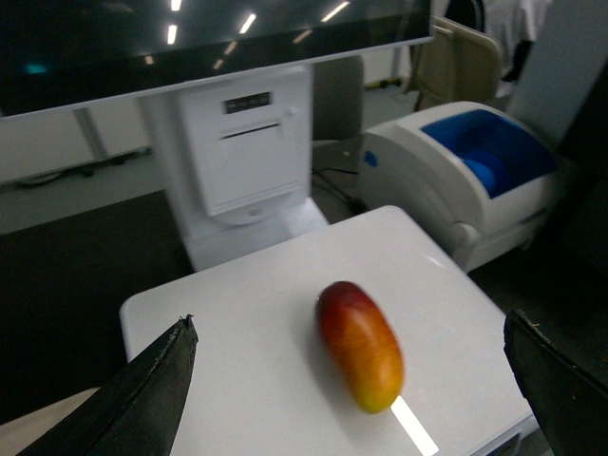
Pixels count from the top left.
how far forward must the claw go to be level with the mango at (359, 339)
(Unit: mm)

149 millimetres

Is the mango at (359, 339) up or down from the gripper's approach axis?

down

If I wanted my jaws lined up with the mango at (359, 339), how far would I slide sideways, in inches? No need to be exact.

right: 1 inch

